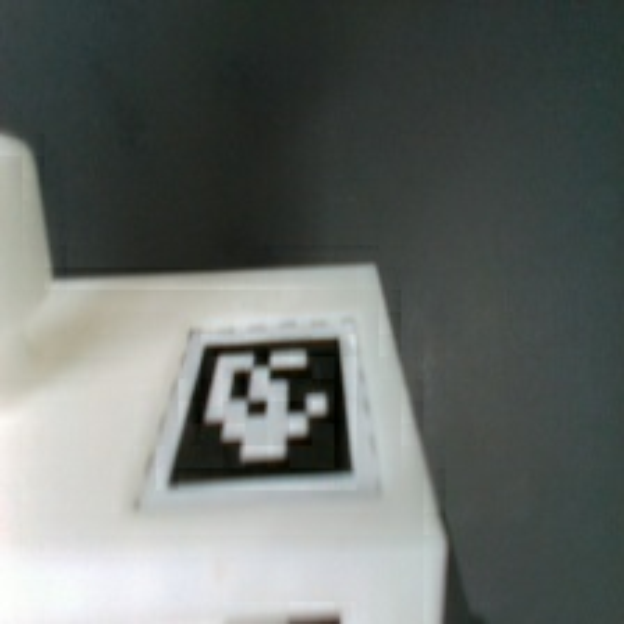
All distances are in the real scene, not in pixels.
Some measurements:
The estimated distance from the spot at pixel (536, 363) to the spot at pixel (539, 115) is 2 in.
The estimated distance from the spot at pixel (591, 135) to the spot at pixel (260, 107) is 4 in.
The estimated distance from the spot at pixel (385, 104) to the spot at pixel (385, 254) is 1 in.
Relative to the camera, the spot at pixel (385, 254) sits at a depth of 5 in.
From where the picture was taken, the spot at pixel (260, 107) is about 5 in away.
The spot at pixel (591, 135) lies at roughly 5 in from the camera.
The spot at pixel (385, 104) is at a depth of 5 in.
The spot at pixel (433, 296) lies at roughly 5 in from the camera.
